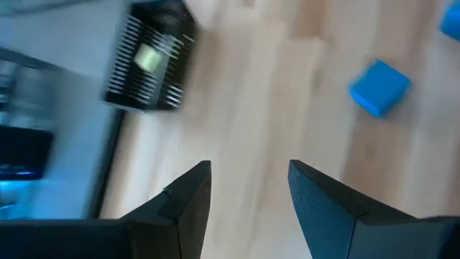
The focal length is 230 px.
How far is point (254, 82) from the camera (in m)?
0.267
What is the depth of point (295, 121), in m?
0.235
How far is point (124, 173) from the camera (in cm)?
35.9
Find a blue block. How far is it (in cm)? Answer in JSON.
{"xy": [379, 88], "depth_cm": 17.5}
